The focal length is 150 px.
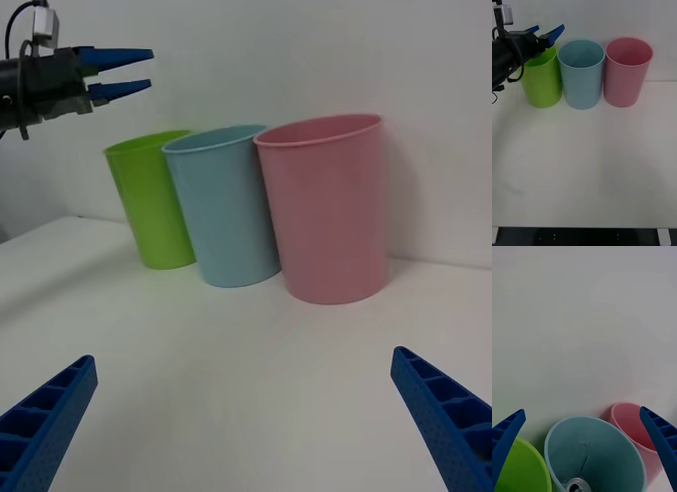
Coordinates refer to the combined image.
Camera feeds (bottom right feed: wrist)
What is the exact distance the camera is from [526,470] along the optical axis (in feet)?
0.725

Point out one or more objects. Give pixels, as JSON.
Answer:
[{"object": "aluminum can", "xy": [576, 485]}]

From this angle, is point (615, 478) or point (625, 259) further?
point (615, 478)

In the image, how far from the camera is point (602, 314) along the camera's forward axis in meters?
0.245

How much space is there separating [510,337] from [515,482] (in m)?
0.224

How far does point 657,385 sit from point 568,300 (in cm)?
43.7

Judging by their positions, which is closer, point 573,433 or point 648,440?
point 573,433

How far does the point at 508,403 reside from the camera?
0.226 meters

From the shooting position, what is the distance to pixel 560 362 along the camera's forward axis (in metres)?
0.244

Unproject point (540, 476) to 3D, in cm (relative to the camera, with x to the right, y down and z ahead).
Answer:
(-5.8, 14.2, 19.9)

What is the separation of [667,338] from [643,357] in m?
0.093

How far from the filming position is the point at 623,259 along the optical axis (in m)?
0.223

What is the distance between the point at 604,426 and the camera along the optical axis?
31.8 centimetres

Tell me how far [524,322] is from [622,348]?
0.201 meters

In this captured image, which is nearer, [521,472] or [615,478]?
[521,472]

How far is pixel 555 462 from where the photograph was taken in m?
0.307

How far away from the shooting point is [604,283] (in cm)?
22.1

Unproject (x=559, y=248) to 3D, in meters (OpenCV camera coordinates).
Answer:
(-0.028, -0.140, 0.173)
